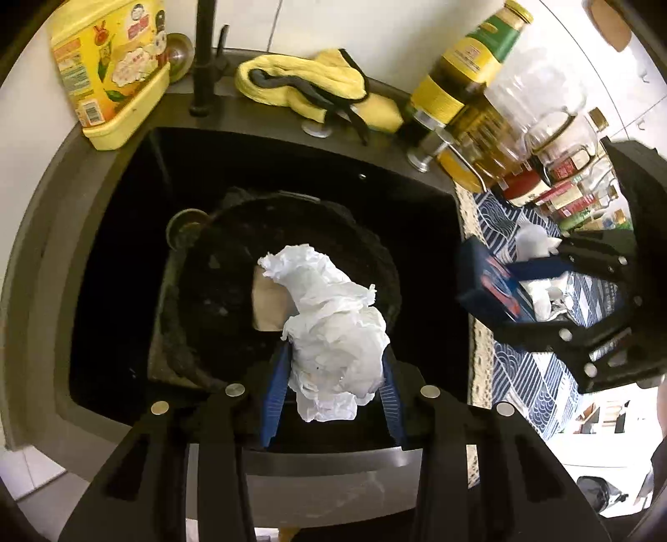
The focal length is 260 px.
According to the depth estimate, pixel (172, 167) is 26.6cm from the camera.
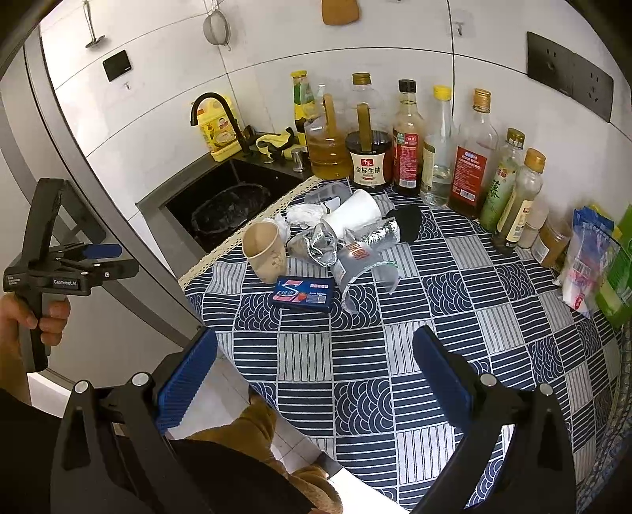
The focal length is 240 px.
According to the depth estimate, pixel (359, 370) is 28.6cm from the camera.
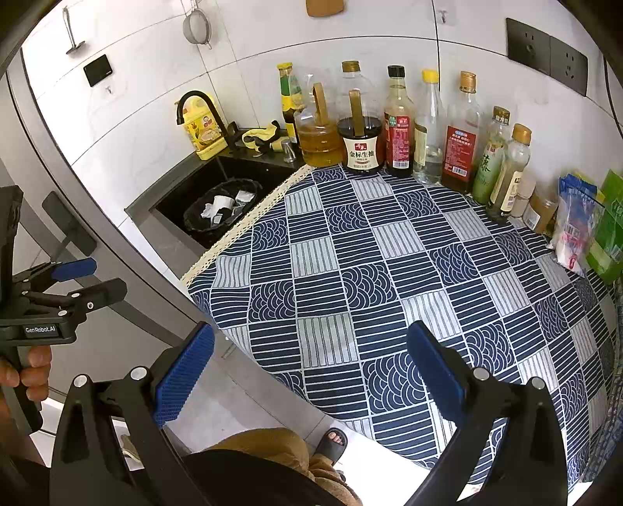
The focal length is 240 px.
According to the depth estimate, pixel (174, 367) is 7.5cm from the camera.
